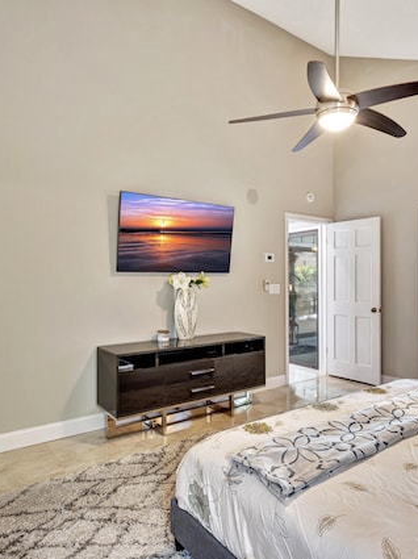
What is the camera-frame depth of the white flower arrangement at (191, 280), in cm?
390.4
